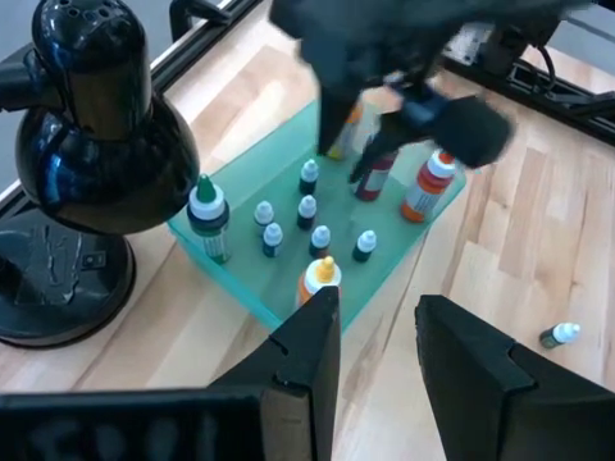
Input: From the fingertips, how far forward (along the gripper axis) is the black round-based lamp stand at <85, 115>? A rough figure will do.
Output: Approx. 16 cm.
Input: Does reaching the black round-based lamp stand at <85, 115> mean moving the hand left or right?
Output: Left.
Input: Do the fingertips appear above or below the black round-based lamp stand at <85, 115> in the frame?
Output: Below.
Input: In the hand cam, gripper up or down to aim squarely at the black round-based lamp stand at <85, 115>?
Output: Up.
